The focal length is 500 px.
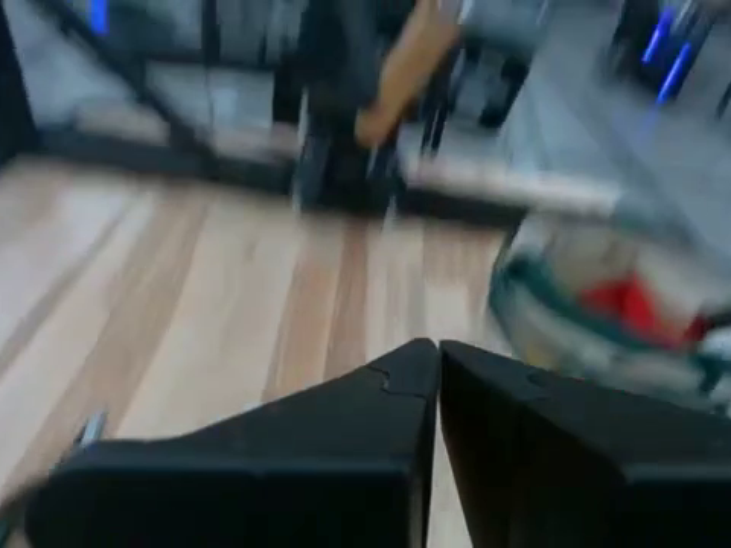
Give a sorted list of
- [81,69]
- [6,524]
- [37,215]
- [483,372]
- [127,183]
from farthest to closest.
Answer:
[81,69]
[127,183]
[37,215]
[6,524]
[483,372]

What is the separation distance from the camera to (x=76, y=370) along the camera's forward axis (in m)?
0.365

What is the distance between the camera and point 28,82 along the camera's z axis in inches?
20.61

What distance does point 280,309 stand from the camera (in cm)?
44.4

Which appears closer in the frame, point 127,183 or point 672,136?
point 127,183

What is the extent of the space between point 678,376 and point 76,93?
71.9cm

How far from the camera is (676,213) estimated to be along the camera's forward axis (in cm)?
263.0

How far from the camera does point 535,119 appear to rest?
10.878 ft

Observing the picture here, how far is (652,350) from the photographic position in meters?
0.294

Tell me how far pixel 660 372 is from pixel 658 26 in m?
4.802

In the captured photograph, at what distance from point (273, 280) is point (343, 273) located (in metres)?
0.070

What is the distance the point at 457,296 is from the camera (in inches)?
19.51

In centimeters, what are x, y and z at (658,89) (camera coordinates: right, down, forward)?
(253.2, -159.8, 411.8)

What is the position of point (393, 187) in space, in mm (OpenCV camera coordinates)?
(34, -101, 579)

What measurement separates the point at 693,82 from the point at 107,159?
16.005 feet

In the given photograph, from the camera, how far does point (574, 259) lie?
34.5 centimetres

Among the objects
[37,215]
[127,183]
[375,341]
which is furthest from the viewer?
[127,183]

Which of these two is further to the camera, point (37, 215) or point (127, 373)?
point (37, 215)

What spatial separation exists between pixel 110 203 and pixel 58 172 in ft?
0.265

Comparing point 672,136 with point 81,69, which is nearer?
point 81,69

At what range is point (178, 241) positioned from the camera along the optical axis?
0.493 m

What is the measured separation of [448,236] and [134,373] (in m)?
0.354

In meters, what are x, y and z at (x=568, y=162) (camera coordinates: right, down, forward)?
(1.219, -0.670, 2.896)
